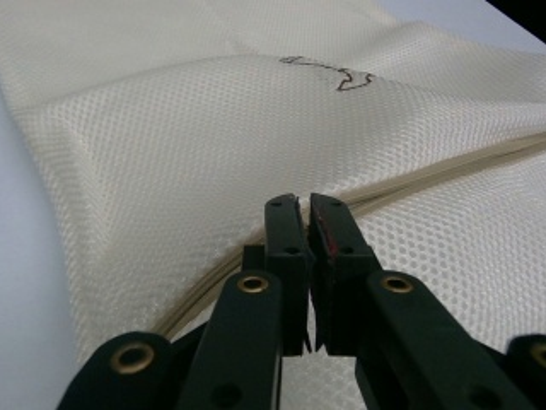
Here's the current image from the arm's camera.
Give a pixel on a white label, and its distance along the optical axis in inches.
I can't answer that: there isn't a white label in the photo.
Where in the image can you see the zipper?
column 449, row 168
What's the camera's distance to point column 227, row 197? I need it in inches.
7.1 inches.
Less than 10 inches between the lens and point column 453, row 214? Return a boolean.
True
